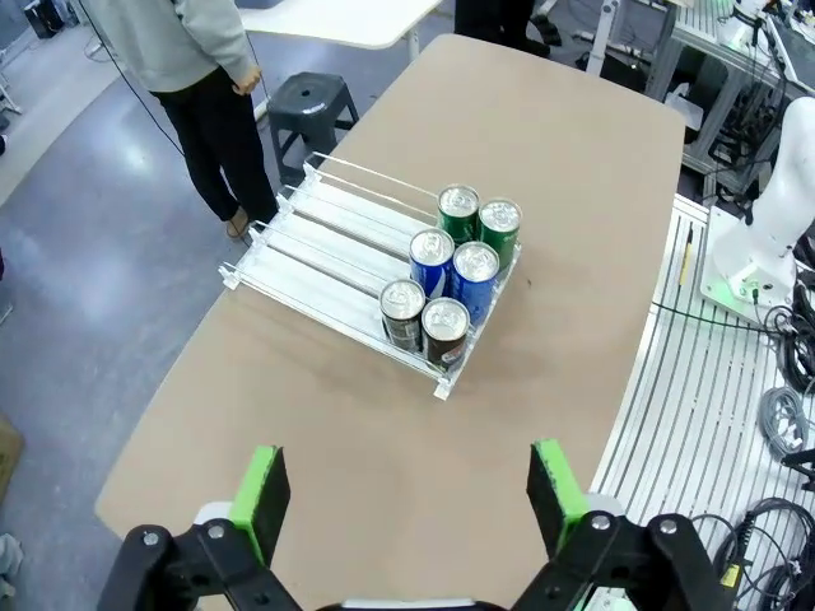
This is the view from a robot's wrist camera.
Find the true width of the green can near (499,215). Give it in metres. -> 0.05 m
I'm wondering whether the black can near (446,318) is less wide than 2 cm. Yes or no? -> no
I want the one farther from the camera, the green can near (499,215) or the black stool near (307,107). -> the black stool
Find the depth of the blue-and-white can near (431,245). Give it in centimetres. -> 52 cm
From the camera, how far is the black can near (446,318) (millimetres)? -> 498 mm
